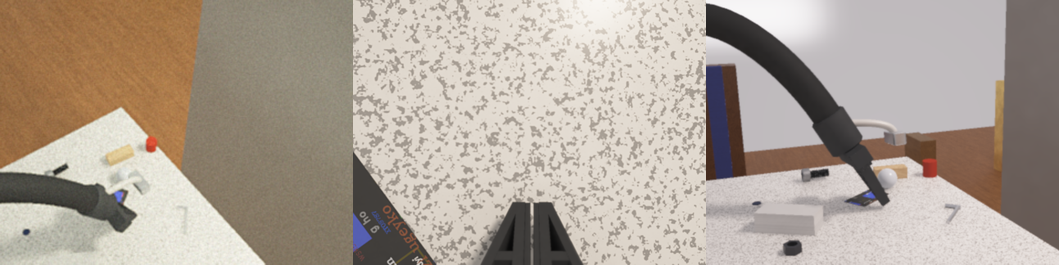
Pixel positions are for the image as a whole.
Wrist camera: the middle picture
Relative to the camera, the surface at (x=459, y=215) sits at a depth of 4.6 inches.
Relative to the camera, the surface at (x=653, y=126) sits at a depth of 4.9 inches.
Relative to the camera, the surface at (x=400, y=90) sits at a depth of 4.6 inches.
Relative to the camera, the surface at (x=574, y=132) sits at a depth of 4.8 inches.
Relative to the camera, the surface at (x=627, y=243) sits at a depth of 4.8 inches.
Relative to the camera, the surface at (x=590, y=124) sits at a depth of 4.8 inches.
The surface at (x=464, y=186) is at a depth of 4.6 inches.
